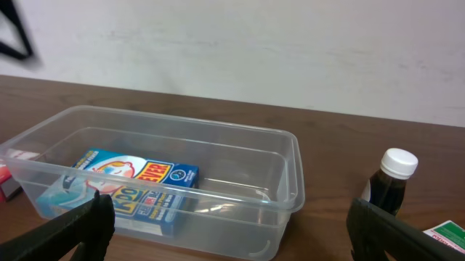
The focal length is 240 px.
To centre the green-and-white box at <447, 235>, which direction would be productive to pan, left or right?
right

Suppose the photo fades out column by column, beginning on the right. Is the white cap at <399, 162> gone before the middle of the picture?
yes

